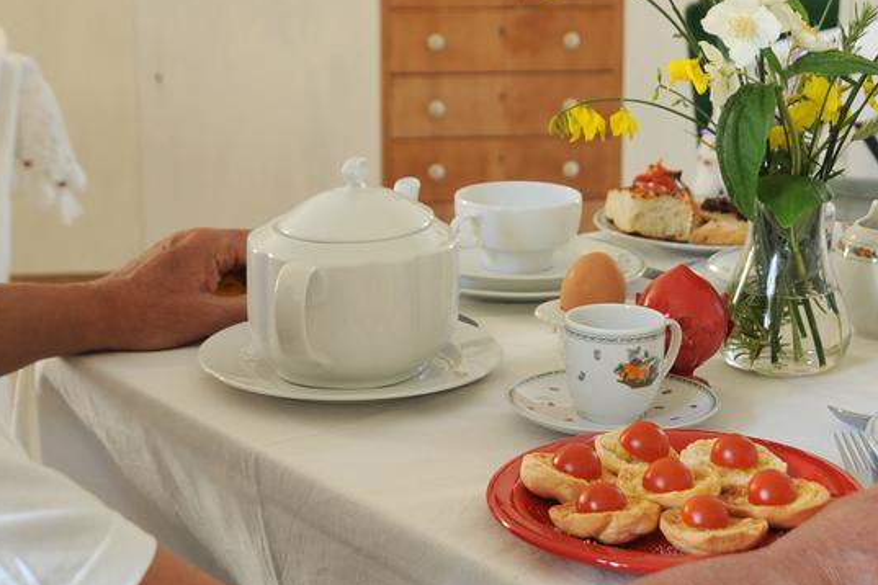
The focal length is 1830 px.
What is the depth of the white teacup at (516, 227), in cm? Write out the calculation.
Edges: (451, 226), (580, 226)
Physical size: about 11.2 cm
Apparent size = 580 - 451 = 129 px
Distance = focal length * physical size / apparent size = 1830 * 11.2 / 129 = 158.9 cm
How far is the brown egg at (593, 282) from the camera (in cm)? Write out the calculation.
Edges: (560, 286), (627, 286)
Physical size: about 5.2 cm
Apparent size = 627 - 560 = 67 px
Distance = focal length * physical size / apparent size = 1830 * 5.2 / 67 = 142.0 cm
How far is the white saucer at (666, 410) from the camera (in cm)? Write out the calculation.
Edges: (510, 402), (719, 402)
Physical size: about 14.3 cm
Apparent size = 719 - 510 = 209 px
Distance = focal length * physical size / apparent size = 1830 * 14.3 / 209 = 125.2 cm
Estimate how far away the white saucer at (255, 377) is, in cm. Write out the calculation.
Edges: (199, 364), (501, 356)
Physical size: about 21.9 cm
Apparent size = sqrt((501 - 199)^2 + (364 - 356)^2) = 302 px
Distance = focal length * physical size / apparent size = 1830 * 21.9 / 302 = 132.7 cm
